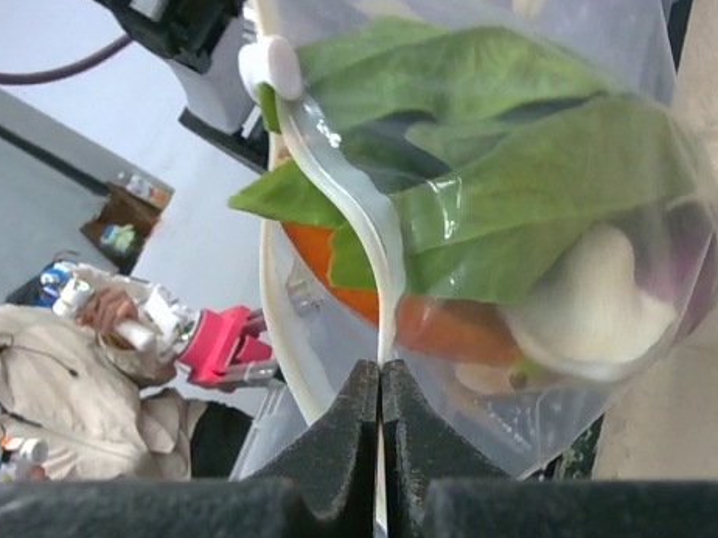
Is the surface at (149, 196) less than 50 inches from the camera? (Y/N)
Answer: N
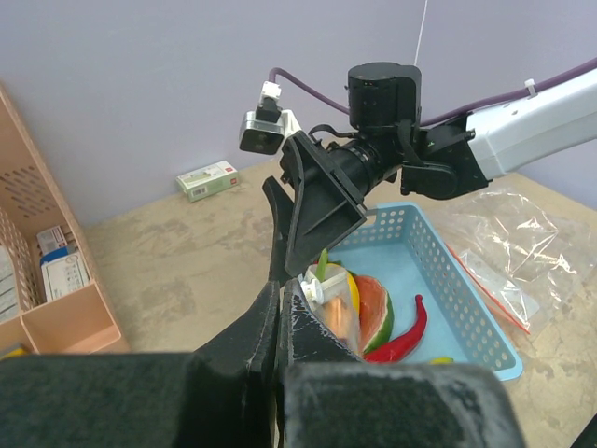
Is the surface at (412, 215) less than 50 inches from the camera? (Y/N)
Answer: Y
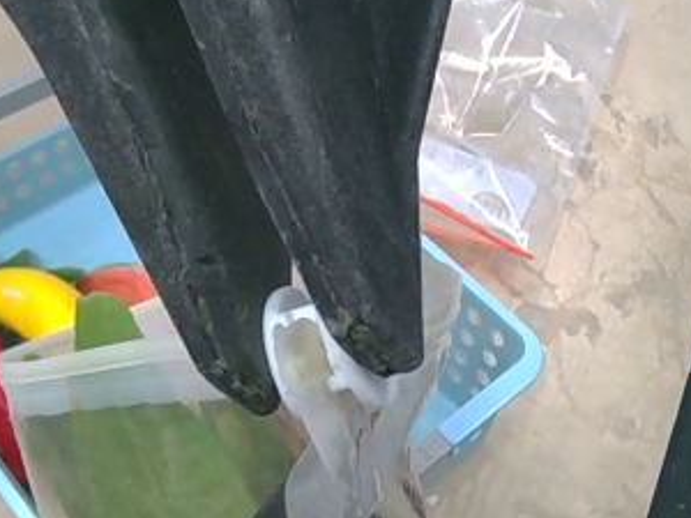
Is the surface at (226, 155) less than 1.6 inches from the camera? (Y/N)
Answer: N
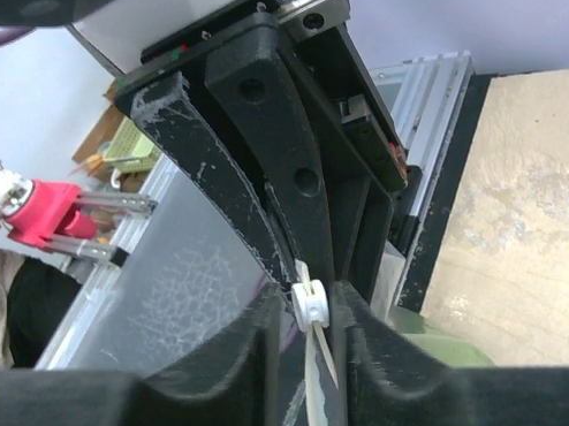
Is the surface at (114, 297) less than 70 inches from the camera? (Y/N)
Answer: Y
